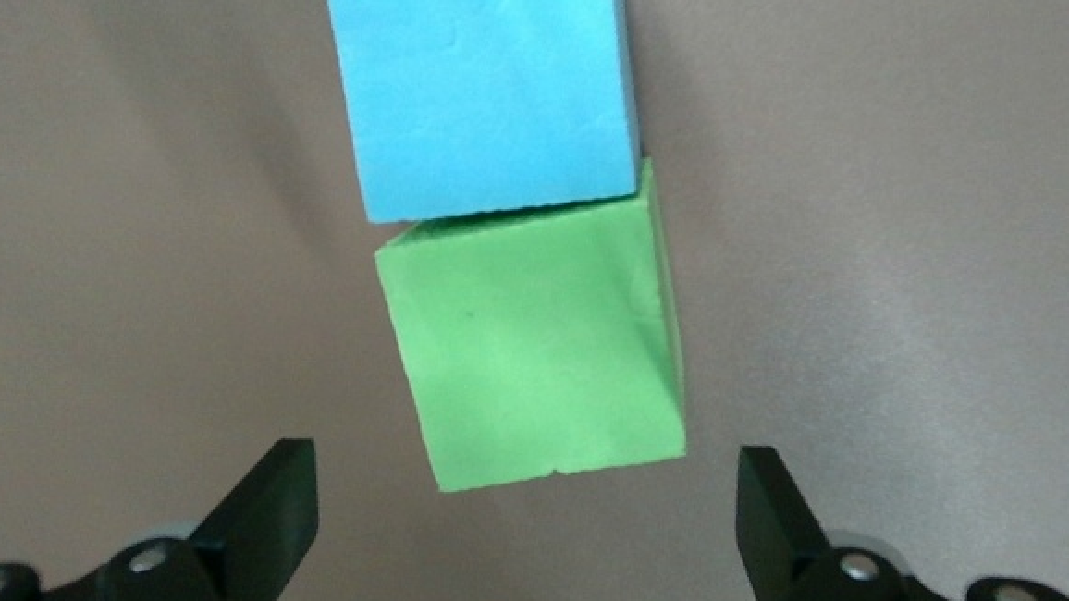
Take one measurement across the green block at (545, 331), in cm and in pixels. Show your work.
Physical span ≈ 6.1 cm
Edge pixels: (513, 214), (583, 469)
Apparent span = √((583 - 513)² + (469 - 214)²) = 264 px
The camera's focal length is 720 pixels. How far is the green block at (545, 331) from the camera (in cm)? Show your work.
Depth = focal length × physical span / apparent span = 720 × 6.1 / 264 = 16.6 cm
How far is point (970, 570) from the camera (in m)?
0.224
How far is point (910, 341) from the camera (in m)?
0.209
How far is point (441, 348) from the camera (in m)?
0.160
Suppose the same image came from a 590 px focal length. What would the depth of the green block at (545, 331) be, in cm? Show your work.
Depth = focal length × physical span / apparent span = 590 × 6.1 / 264 = 13.6 cm
